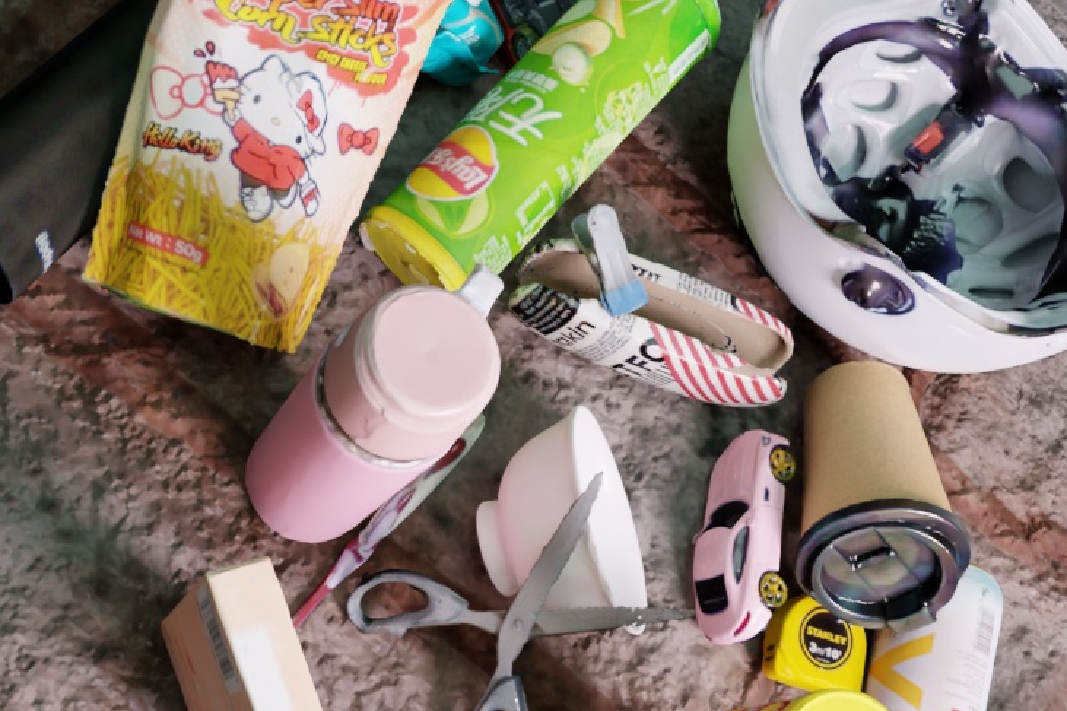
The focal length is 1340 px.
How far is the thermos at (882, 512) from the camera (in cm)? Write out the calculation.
Opposite edges: (889, 365), (873, 629)
Physical size across the view ~ 14.6 cm
Size in the image = sqrt((889 - 873)**2 + (629 - 365)**2) = 264 px
Distance = focal length * physical size / size in the image = 1340 * 14.6 / 264 = 74.1 cm
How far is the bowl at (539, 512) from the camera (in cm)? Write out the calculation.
Opposite edges: (575, 407), (575, 608)
Physical size across the view ~ 10.2 cm
Size in the image = 608 - 407 = 201 px
Distance = focal length * physical size / size in the image = 1340 * 10.2 / 201 = 68.0 cm
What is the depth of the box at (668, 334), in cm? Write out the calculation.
Opposite edges: (518, 275), (784, 379)
Physical size across the view ~ 15.8 cm
Size in the image = sqrt((784 - 518)**2 + (379 - 275)**2) = 286 px
Distance = focal length * physical size / size in the image = 1340 * 15.8 / 286 = 74.0 cm
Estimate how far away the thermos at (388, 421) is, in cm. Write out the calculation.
Opposite edges: (499, 280), (268, 527)
Physical size across the view ~ 14.9 cm
Size in the image = sqrt((499 - 268)**2 + (527 - 280)**2) = 338 px
Distance = focal length * physical size / size in the image = 1340 * 14.9 / 338 = 59.1 cm
